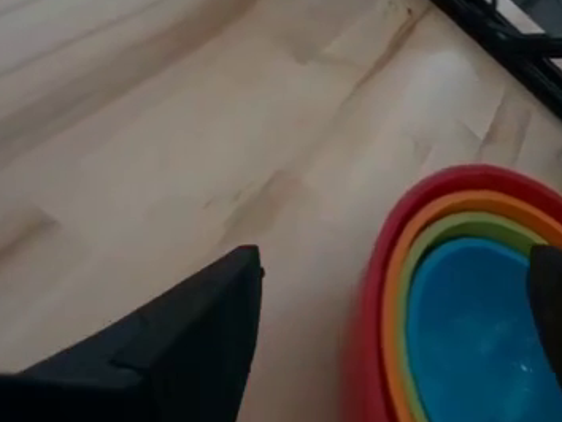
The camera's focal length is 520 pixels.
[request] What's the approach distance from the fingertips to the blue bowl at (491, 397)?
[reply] 0.160 meters
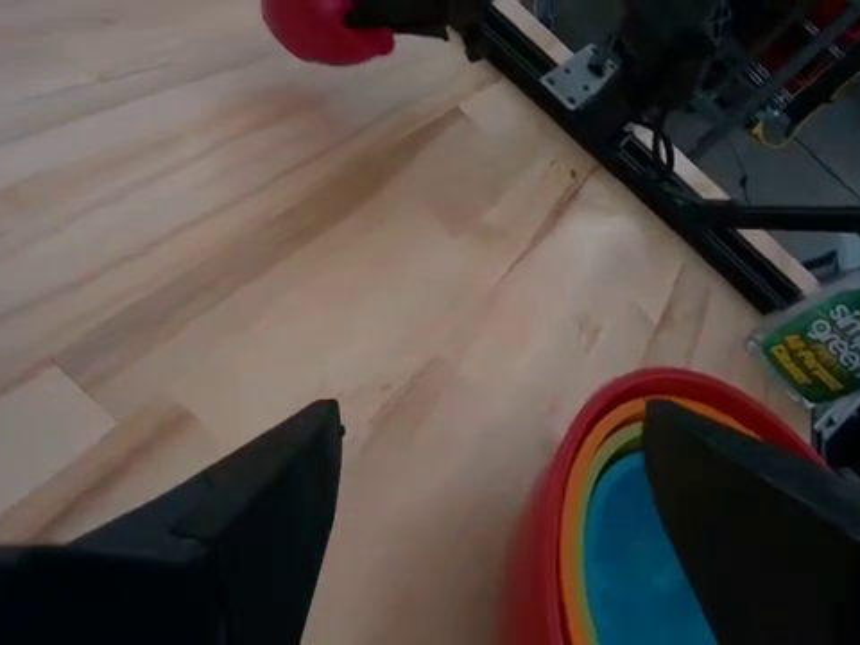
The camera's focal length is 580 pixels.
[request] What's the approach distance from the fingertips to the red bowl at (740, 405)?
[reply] 0.209 meters
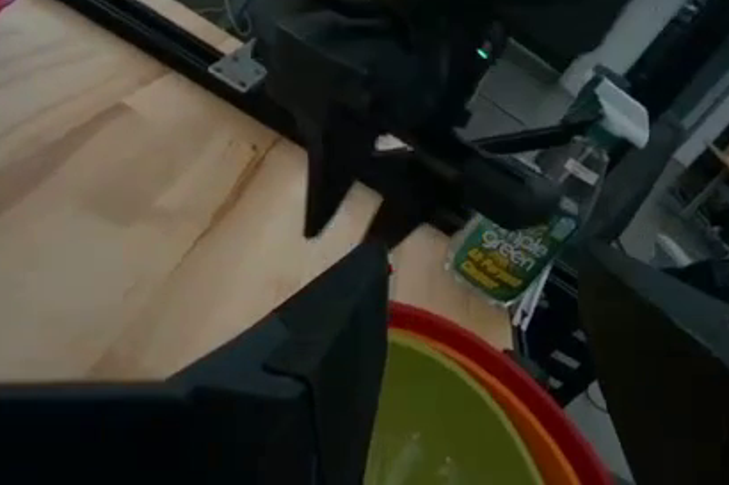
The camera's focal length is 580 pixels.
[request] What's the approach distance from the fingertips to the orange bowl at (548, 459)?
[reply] 0.174 meters
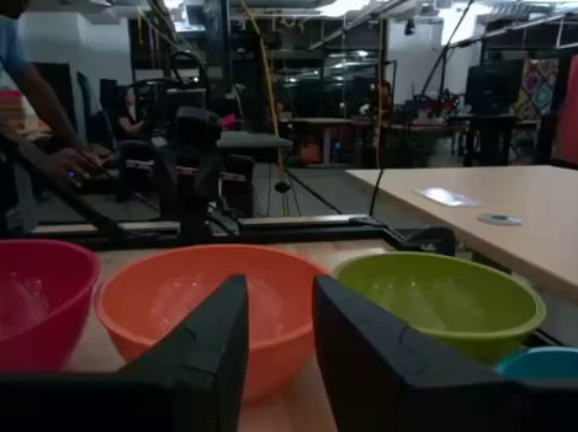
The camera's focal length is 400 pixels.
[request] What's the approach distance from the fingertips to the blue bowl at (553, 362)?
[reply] 0.160 meters
